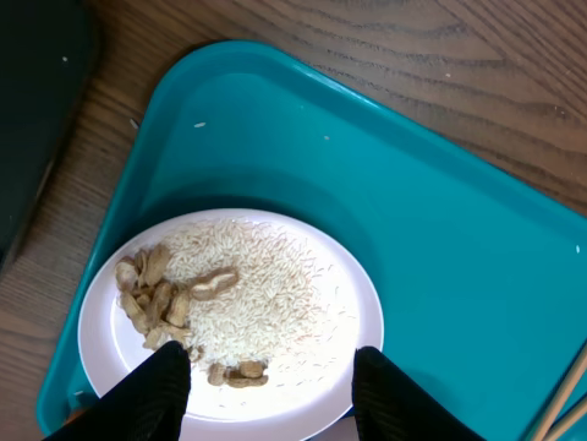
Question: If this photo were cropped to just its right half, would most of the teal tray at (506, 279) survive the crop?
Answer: Yes

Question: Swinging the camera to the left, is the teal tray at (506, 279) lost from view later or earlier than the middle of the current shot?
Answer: Earlier

